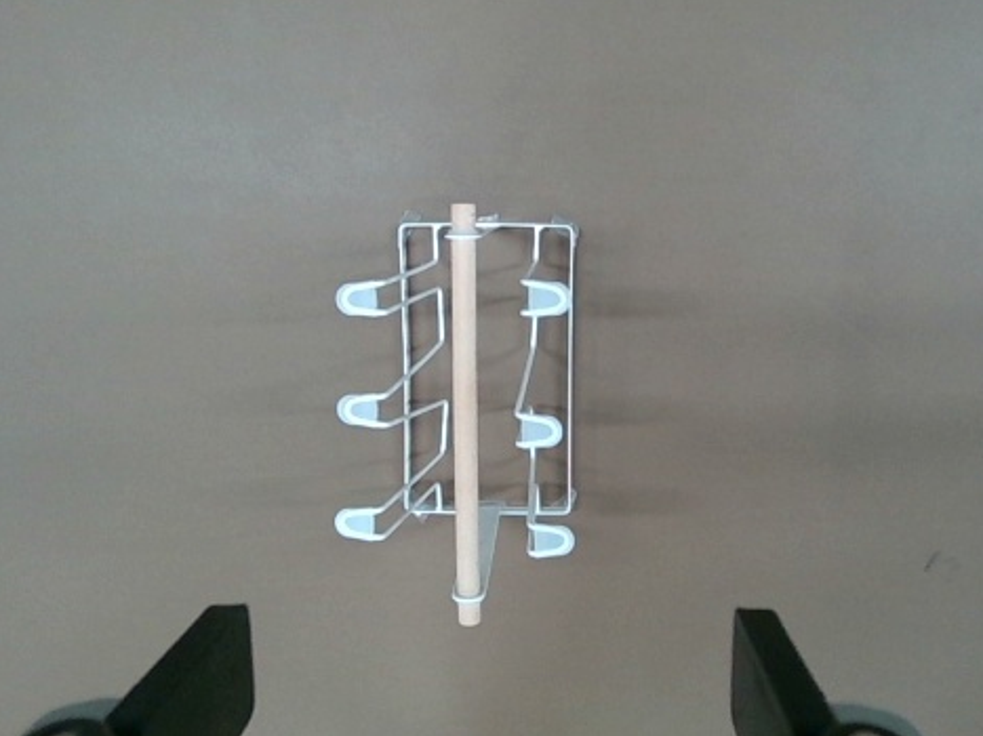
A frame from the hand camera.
Distance of the holder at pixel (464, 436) from the gripper fingertips? Roughly is fine. Reply in plain English. Answer: Distance from the fingertips to the holder: 0.30 m.
